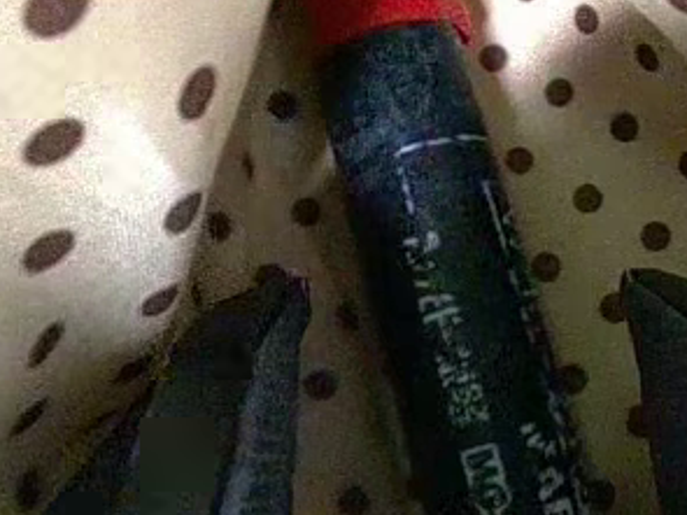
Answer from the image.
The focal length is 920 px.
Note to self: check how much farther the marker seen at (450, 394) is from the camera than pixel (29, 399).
It's 22 millimeters deeper.

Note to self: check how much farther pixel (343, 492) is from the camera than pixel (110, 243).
It's 36 millimeters deeper.

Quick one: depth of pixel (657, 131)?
The camera is 114 millimeters from pixel (657, 131).

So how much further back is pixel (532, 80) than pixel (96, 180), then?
Pixel (532, 80) is farther by 45 millimeters.

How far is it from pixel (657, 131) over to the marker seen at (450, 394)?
roughly 44 millimeters

